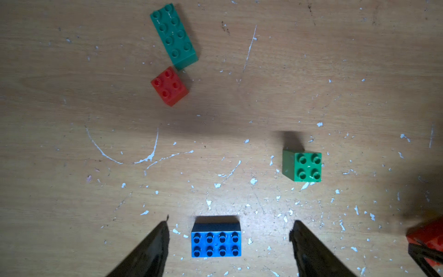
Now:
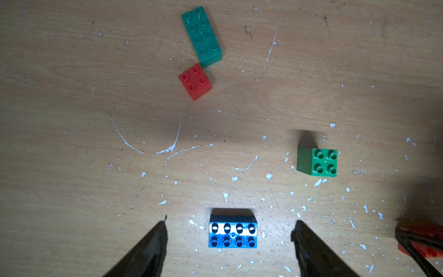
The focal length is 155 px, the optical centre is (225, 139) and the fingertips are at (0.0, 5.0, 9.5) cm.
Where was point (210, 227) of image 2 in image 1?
[192, 237]
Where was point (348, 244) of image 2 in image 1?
[338, 247]
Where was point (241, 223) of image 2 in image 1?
[224, 231]
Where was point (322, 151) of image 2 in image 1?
[305, 155]
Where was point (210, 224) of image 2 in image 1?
[192, 234]
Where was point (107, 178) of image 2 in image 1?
[87, 190]
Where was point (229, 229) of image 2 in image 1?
[212, 239]
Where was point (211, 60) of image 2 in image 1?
[185, 62]
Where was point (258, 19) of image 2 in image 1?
[236, 13]
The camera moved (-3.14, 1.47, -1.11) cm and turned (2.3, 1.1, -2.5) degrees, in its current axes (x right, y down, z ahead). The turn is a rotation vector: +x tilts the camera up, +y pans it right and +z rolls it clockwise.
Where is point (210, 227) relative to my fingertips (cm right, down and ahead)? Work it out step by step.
Same point in image 1: (192, 237)
Lens distortion: small
Corrected for the turn = (192, 237) rotated by (-2.3, -1.1, 2.5) degrees = (183, 245)
Parallax in x = 183 - 210 = -27 px
Pixels from centre = 183 - 225 = -42 px
Depth = (focal length · move right - pixels from centre · move ahead) / parallax = (155 · (-3.14) - (-42) · (-1.11)) / (-27) = (-486.7 - 46.62) / (-27) = -533.32 / (-27) = 19.8 cm
Right of the camera ≈ -1.9 cm
Down from the camera ≈ 10.5 cm
From the fingertips = (right, down, depth) - fingertips = (-1.9, 10.5, 19.8) - (0.0, 5.0, 9.5) = (-1.9, 5.5, 10.3) cm
Between the fingers? no
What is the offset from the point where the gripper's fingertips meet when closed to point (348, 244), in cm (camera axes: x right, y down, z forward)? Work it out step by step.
Same point in image 1: (338, 247)
Lens distortion: small
Corrected for the turn = (338, 247) rotated by (-2.3, -1.1, 2.5) degrees = (332, 260)
Parallax in x = 332 - 348 = -16 px
Pixels from centre = 332 - 225 = 107 px
Depth = (focal length · move right - pixels from centre · move ahead) / parallax = (155 · (-3.14) - 107 · (-1.11)) / (-16) = (-486.7 - (-118.77)) / (-16) = -367.93 / (-16) = 23.0 cm
Right of the camera ≈ 18.3 cm
Down from the camera ≈ 14.6 cm
From the fingertips = (right, down, depth) - fingertips = (18.3, 14.6, 23.0) - (0.0, 5.0, 9.5) = (18.3, 9.6, 13.5) cm
Between the fingers? no
